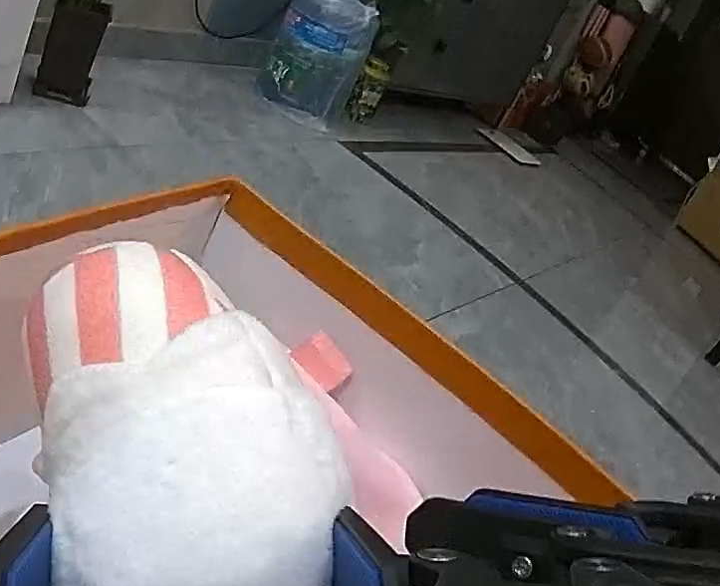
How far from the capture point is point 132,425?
12.8cm

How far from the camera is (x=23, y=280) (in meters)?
0.217

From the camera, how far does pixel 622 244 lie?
286.3 centimetres

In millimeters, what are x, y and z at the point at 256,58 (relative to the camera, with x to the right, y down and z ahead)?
(-309, -755, 2299)

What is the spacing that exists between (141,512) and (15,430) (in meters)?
0.179

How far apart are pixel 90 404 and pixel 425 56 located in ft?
8.131

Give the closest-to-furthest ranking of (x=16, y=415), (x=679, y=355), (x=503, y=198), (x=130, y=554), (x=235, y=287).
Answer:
(x=130, y=554) → (x=16, y=415) → (x=235, y=287) → (x=679, y=355) → (x=503, y=198)

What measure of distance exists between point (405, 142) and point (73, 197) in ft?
4.650

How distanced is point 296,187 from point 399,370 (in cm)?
143.8

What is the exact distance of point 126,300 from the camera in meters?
0.150

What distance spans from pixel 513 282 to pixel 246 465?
1.808m

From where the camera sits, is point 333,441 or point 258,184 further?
point 258,184

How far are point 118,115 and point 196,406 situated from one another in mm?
1580

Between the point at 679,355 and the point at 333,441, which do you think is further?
the point at 679,355

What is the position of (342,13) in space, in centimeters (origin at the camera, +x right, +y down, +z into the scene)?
(-2.4, -76.8, 196.1)

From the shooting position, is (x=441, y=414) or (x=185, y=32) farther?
(x=185, y=32)

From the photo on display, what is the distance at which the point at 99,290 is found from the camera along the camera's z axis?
15.2 cm

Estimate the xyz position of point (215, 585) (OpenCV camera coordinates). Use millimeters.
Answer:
(-23, 50, 118)

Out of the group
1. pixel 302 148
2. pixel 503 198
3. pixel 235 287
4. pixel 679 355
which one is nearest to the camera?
pixel 235 287

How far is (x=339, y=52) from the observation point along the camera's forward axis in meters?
2.011

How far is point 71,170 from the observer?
4.205 ft

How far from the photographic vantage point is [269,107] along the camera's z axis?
2072 mm

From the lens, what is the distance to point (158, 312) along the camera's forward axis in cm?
14.9
